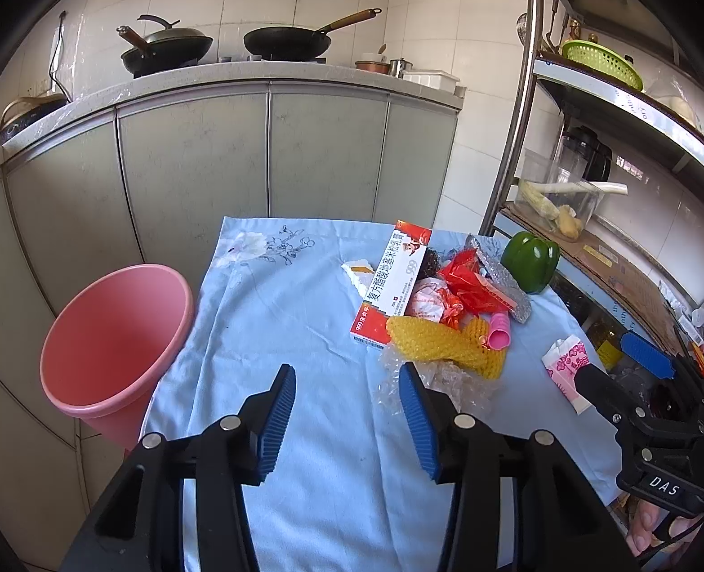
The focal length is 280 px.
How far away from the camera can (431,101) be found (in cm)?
83.1

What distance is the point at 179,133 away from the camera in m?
0.503

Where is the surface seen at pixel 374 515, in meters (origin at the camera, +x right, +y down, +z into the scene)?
(0.015, 0.150, 0.136)

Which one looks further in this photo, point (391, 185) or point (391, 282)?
point (391, 185)

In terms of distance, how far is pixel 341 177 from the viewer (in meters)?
0.852

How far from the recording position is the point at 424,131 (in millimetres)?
901

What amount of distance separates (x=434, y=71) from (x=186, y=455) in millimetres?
1177

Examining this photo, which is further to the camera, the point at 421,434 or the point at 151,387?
the point at 151,387

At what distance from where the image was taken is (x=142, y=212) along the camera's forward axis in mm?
553

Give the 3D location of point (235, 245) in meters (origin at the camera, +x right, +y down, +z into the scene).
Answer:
(-0.164, -0.059, 0.363)

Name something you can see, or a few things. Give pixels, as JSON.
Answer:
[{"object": "whole bin", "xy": [113, 337]}, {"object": "clear wrap", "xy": [446, 378]}]

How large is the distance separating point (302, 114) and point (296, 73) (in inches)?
5.11

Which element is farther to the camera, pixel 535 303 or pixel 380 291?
pixel 535 303

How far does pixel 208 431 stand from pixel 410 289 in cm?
21.9

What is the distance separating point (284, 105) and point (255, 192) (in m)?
0.265

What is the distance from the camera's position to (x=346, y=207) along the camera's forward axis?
936mm

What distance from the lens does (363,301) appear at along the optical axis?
25.7 centimetres

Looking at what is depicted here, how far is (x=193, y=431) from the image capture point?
162 mm
